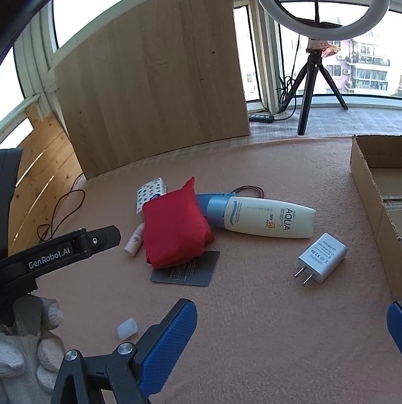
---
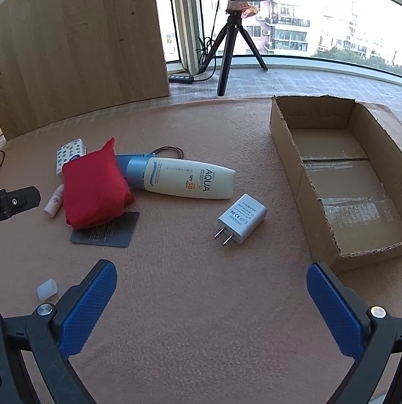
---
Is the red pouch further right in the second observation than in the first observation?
no

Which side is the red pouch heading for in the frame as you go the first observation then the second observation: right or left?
left

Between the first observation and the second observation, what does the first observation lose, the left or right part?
right

